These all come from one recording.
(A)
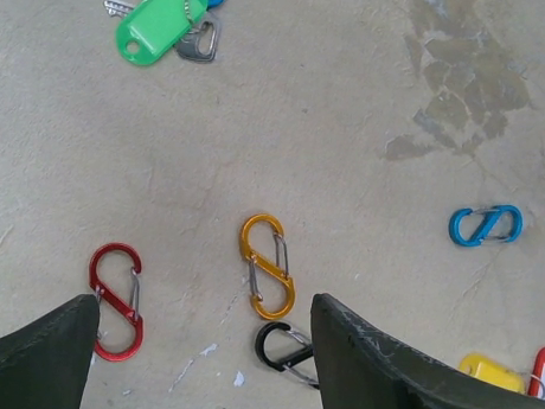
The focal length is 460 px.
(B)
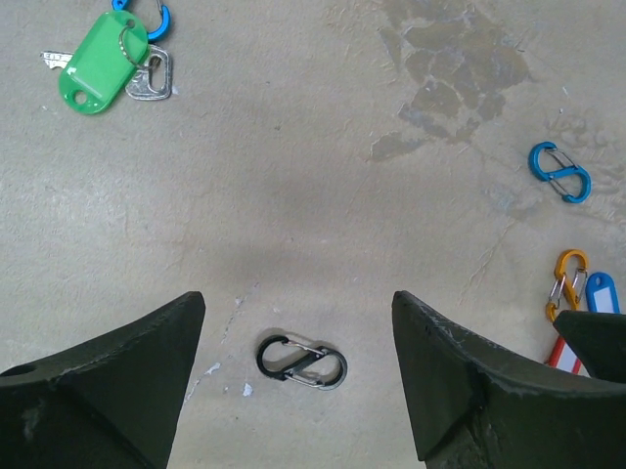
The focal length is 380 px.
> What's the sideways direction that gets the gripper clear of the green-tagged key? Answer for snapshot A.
right
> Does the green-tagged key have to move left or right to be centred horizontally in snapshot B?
right
